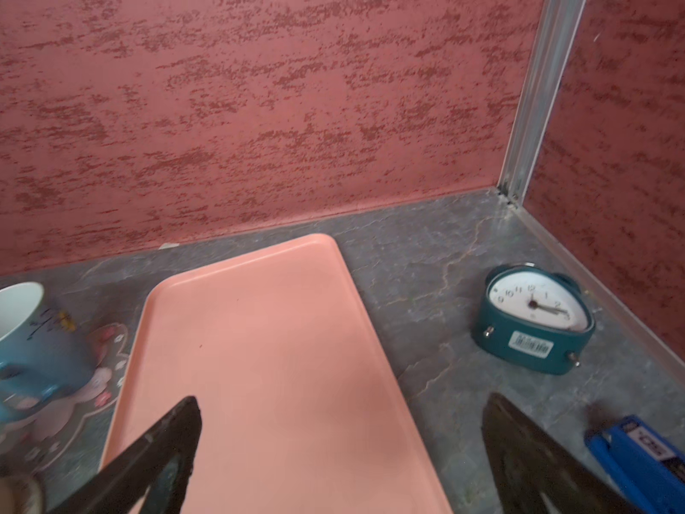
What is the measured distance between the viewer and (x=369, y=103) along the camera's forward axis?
414 millimetres

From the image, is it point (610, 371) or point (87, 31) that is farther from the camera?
point (87, 31)

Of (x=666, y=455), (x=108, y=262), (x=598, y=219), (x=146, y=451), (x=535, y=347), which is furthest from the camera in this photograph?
(x=108, y=262)

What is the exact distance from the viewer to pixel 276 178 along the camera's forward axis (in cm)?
46.6

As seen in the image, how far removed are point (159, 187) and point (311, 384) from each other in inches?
14.79

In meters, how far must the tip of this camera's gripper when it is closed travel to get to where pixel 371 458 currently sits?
0.184

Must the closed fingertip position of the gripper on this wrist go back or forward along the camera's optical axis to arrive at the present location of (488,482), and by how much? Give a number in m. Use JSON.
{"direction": "forward", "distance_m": 0.131}

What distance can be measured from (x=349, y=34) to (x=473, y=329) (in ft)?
1.193

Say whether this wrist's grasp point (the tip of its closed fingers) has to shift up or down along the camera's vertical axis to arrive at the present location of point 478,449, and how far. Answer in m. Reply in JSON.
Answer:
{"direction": "down", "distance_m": 0.099}

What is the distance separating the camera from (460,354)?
30.0cm

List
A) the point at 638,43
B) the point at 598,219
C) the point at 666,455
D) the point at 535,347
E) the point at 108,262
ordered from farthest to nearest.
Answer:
1. the point at 108,262
2. the point at 598,219
3. the point at 638,43
4. the point at 535,347
5. the point at 666,455

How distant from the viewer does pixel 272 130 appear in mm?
417

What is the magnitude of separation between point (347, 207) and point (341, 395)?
0.319 meters

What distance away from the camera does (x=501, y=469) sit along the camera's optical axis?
87 mm

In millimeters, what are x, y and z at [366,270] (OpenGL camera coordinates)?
(32, -17, -395)

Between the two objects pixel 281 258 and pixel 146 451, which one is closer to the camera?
pixel 146 451

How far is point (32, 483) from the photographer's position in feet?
0.836

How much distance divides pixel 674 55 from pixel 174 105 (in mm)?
552

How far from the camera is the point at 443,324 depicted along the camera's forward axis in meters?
0.326

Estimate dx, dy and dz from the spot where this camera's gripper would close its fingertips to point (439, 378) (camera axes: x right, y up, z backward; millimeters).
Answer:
(97, -62, -190)

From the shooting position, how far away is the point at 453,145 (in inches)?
18.73

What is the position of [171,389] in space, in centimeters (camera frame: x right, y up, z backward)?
(-18.1, -13.1, -30.4)

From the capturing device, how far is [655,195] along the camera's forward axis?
31.5 centimetres

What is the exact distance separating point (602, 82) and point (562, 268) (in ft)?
0.701

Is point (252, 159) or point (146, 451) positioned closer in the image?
point (146, 451)

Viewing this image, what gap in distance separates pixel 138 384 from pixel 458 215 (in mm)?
468

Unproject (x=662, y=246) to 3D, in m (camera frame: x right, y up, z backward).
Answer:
(0.344, 0.011, -0.317)
